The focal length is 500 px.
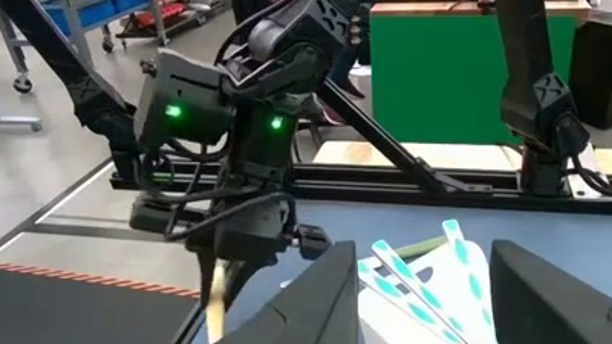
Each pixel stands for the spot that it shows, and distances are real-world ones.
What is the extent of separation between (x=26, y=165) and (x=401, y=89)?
233.2cm

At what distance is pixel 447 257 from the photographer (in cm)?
43.3

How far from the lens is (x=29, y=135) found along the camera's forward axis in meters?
3.548

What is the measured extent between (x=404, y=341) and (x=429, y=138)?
166.7 centimetres

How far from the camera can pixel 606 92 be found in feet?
8.198

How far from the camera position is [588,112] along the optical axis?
2.645 meters

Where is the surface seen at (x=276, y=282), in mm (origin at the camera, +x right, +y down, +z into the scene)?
(-31, 121, 553)

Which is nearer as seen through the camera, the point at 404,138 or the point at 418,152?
the point at 418,152

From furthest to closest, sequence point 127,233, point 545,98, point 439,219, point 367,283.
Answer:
point 127,233 > point 439,219 > point 545,98 > point 367,283

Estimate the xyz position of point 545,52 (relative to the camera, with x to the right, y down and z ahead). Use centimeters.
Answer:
(26.5, -13.2, 52.4)

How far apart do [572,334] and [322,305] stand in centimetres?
3.6

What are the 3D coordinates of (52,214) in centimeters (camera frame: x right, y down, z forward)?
(-123.9, 21.5, 262.3)

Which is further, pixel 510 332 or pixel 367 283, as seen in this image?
pixel 367 283

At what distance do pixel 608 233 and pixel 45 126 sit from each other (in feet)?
12.433

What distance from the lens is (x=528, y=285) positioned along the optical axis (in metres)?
0.077

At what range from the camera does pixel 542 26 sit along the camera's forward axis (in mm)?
509

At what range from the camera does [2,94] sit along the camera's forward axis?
14.331ft

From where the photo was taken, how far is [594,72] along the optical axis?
2550mm

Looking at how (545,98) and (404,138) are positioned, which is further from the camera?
(404,138)

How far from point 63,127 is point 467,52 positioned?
2877 millimetres

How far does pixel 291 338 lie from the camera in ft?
0.217

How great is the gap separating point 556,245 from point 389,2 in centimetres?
167.2

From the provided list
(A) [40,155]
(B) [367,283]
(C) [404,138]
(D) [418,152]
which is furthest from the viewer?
(A) [40,155]
